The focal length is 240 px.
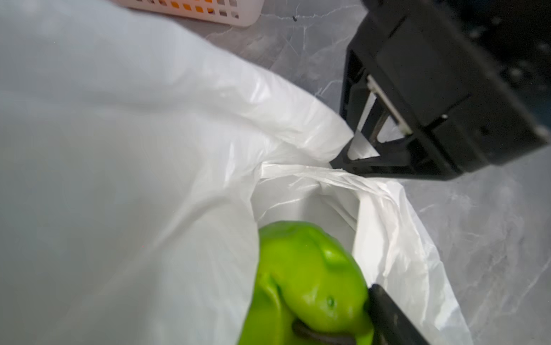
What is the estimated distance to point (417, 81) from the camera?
72 millimetres

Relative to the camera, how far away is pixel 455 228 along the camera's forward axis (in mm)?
195

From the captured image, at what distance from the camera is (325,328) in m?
0.081

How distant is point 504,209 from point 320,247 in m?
0.219

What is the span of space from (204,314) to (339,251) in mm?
52

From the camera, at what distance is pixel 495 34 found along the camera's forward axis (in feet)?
0.212

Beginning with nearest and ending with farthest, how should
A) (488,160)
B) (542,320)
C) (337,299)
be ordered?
(488,160), (337,299), (542,320)

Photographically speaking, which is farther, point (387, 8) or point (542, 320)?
point (542, 320)

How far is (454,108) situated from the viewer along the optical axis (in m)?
0.064

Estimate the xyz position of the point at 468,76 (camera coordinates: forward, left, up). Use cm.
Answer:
(5.9, -5.1, 2.4)

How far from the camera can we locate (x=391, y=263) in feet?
0.517

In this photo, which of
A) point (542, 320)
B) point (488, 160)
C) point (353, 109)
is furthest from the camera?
point (542, 320)

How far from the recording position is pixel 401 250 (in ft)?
0.518

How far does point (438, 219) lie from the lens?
0.196 m

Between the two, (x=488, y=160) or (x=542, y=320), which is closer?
(x=488, y=160)

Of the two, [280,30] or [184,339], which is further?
[280,30]

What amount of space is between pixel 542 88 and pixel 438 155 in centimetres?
3.1

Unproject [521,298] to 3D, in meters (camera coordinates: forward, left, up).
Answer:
(0.183, -0.197, -0.094)

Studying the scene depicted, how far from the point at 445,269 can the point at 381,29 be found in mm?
190

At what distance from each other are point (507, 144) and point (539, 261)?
8.98 inches

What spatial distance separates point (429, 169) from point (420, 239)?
0.298 feet

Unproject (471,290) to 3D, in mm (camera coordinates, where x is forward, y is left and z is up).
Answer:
(182, -155, -87)

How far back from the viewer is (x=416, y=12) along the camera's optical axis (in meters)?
0.064
